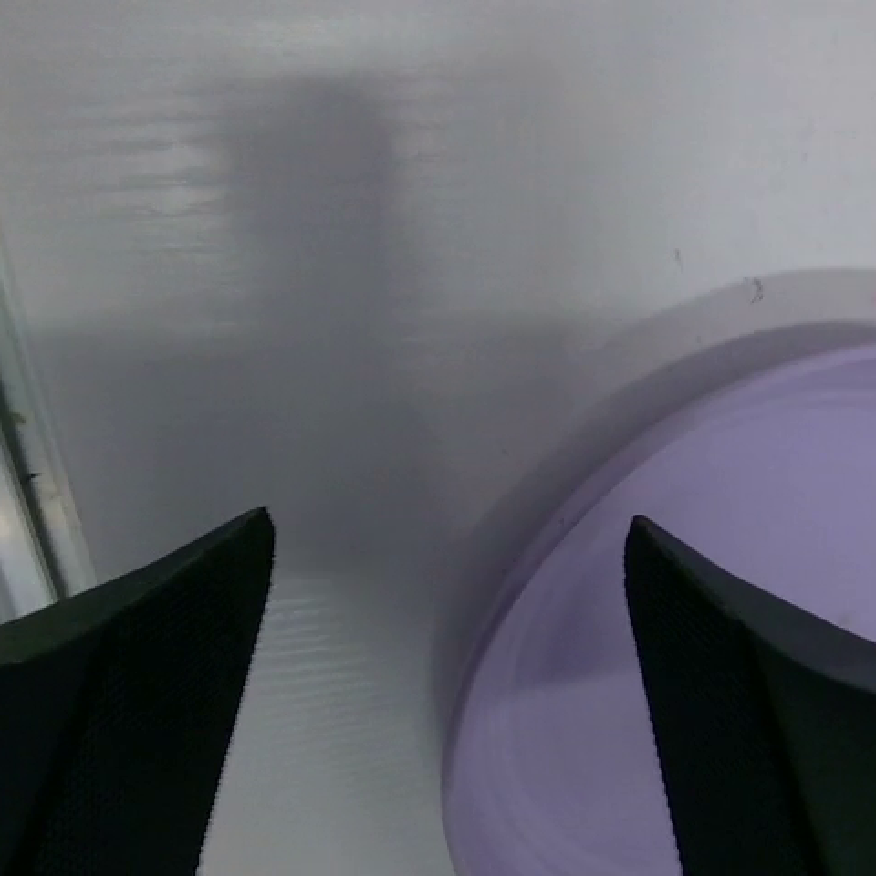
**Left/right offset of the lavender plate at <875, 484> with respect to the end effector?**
right: 10.7 centimetres

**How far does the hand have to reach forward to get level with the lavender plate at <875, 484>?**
2.6 centimetres

